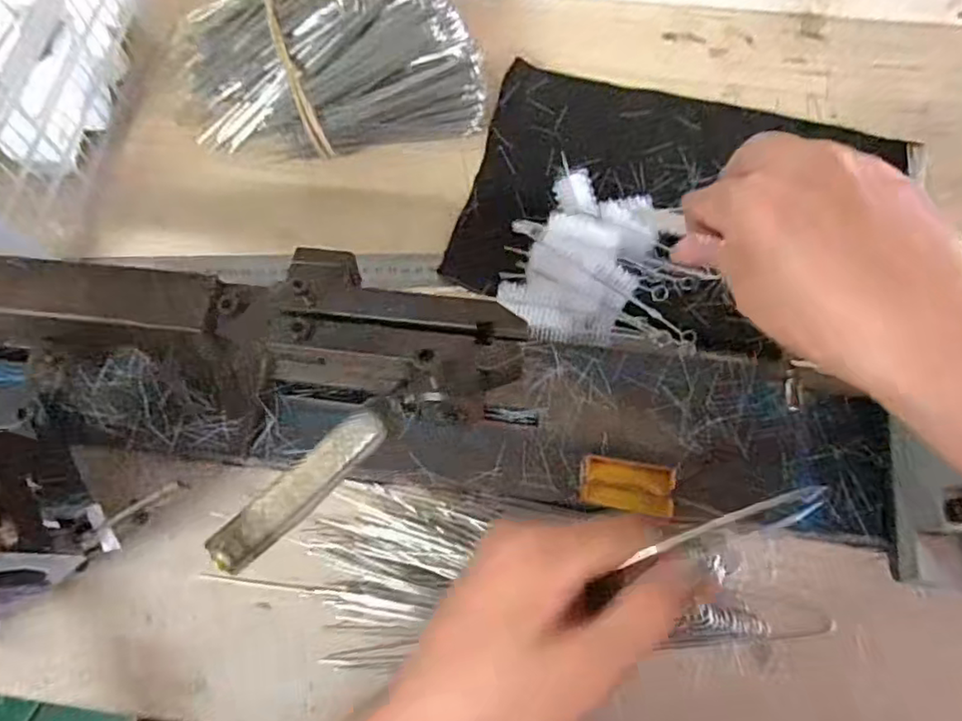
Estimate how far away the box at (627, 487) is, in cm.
36.5
